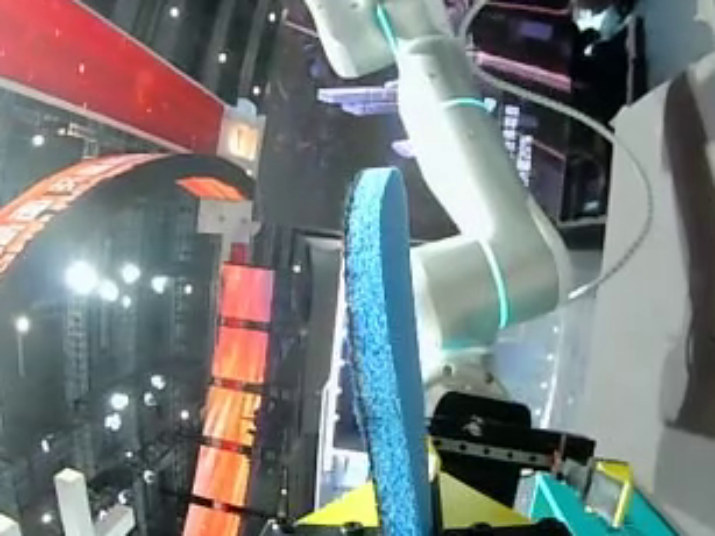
<question>Between point x=112, y=168 and point x=280, y=504, which is further from where the shot was taken?</question>
<answer>point x=280, y=504</answer>
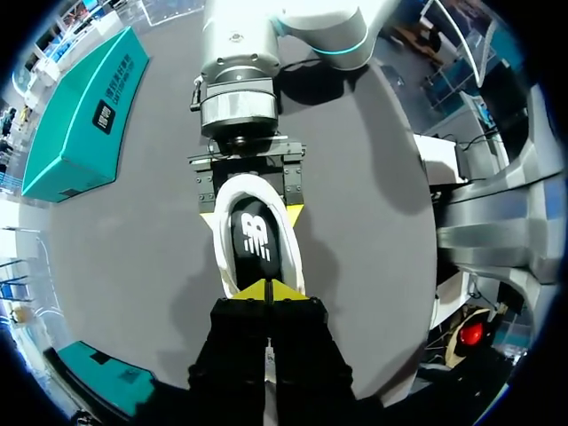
<question>Between the black insole near x=255, y=238 and point x=314, y=234, which is further from where the shot was taken?</question>
<answer>point x=314, y=234</answer>
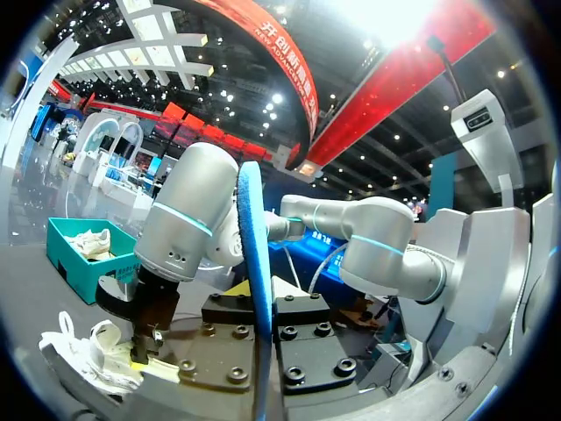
<question>Between point x=366, y=74 and point x=312, y=89, which is further from where the shot was taken?</question>
<answer>point x=312, y=89</answer>
